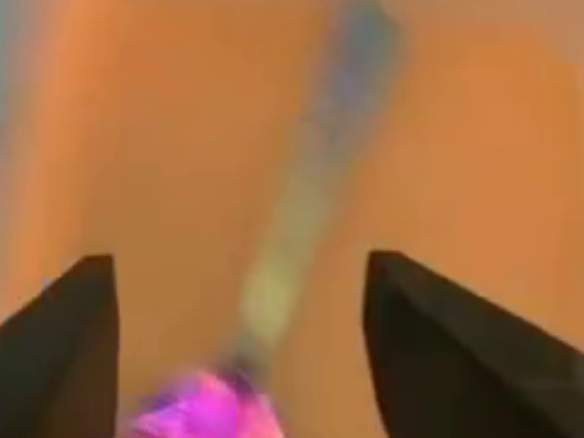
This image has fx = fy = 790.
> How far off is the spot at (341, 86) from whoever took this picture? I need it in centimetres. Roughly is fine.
27 centimetres, roughly.
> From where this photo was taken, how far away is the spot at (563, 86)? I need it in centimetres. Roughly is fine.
I'd say 29 centimetres.
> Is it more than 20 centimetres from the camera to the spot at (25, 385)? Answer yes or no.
No
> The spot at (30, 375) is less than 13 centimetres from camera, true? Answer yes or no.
Yes
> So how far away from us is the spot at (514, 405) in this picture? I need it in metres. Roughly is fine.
Depth: 0.07 metres.
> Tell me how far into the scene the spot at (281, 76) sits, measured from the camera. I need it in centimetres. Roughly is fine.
About 27 centimetres from the camera.
